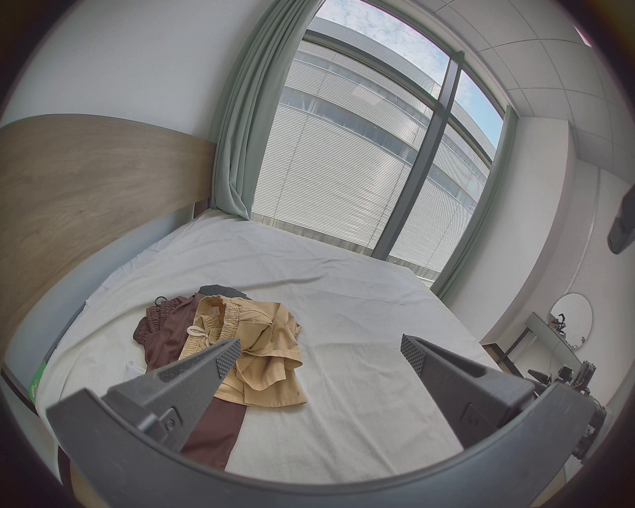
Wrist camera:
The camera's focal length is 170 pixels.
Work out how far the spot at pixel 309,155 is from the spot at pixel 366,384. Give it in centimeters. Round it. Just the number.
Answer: 141
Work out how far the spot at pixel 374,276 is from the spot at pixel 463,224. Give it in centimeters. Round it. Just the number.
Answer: 155
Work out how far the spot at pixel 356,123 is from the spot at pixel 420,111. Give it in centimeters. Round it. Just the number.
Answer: 75
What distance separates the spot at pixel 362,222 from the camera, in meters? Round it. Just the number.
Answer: 1.58
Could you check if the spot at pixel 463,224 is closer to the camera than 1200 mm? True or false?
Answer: False
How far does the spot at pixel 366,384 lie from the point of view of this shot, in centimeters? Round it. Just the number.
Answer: 42
